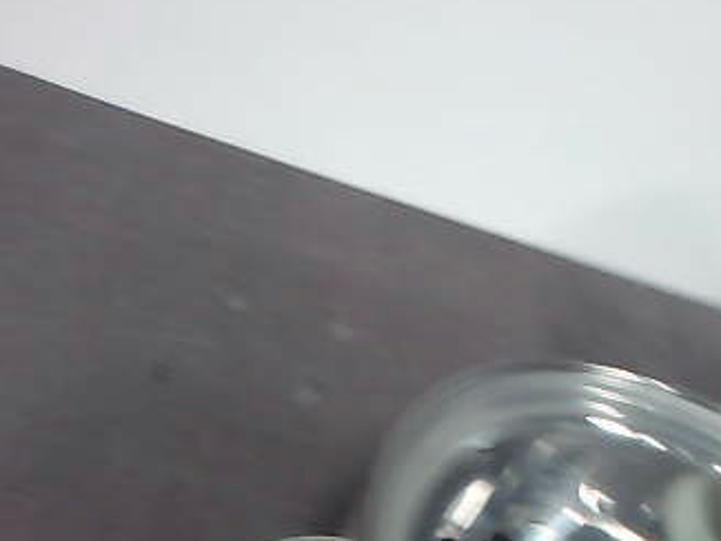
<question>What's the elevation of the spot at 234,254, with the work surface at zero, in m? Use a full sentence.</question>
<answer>Relative to the work surface, the height of the spot at 234,254 is 0.000 m.</answer>
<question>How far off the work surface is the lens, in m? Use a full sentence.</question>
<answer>The lens's height over the work surface is 0.345 m.</answer>
